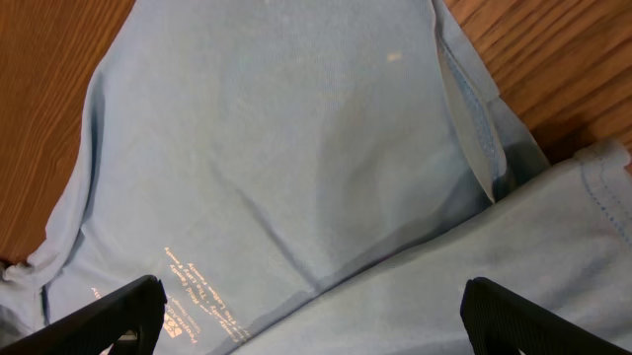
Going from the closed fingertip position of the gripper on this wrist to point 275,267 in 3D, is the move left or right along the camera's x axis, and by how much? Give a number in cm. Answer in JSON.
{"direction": "left", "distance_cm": 2.6}

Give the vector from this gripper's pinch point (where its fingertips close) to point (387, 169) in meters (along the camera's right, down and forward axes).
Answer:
(0.041, -0.039, 0.083)

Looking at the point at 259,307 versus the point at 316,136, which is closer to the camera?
the point at 316,136

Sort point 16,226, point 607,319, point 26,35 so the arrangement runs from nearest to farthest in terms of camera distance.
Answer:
point 607,319, point 26,35, point 16,226

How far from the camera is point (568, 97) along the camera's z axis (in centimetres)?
14.0

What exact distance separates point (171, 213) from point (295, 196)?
0.362ft

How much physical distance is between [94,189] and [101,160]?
0.031 metres

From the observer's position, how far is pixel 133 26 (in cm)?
21.9

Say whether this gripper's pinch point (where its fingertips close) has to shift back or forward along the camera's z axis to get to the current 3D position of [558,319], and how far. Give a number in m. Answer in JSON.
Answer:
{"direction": "back", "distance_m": 0.029}

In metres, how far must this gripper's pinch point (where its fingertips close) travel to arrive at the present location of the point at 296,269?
0.126

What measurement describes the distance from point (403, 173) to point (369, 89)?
0.160ft

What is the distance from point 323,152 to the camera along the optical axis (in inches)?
7.47

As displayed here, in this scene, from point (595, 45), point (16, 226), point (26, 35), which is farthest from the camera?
point (16, 226)

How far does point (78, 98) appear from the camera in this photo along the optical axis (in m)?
0.256

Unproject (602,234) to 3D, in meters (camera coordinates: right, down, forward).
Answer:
(0.135, 0.027, 0.148)

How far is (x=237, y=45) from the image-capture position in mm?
194

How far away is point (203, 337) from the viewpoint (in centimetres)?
27.0

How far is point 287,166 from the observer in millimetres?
201

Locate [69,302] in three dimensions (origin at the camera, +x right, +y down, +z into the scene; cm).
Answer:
(-26.0, 13.5, 33.8)

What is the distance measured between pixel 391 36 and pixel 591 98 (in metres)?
0.092

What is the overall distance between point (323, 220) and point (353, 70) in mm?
91

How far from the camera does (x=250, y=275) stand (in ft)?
0.766

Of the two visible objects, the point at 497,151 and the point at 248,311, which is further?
the point at 248,311

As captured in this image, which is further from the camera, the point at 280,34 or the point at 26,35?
the point at 26,35

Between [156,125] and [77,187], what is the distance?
0.334 feet

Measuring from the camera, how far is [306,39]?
17.7 cm

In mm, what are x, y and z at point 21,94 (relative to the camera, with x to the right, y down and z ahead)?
(-260, -73, 283)
